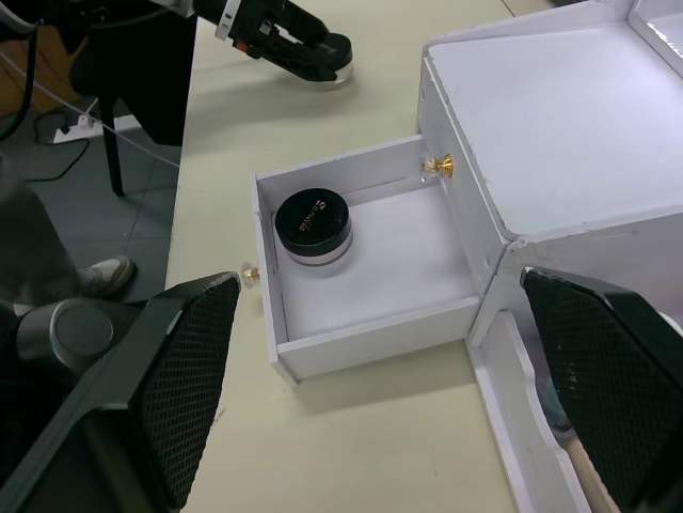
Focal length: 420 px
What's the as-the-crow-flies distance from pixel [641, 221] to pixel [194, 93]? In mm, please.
428 millimeters.
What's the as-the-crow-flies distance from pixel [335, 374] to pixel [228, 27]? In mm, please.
308 millimeters.
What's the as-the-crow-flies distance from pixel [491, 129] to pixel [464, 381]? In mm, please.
154 millimeters.
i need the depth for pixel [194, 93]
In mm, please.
452 millimeters.
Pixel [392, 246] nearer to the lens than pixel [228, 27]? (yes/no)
Yes.
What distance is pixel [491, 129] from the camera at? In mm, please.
219 millimeters.
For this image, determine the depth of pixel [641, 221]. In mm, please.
174 millimeters.
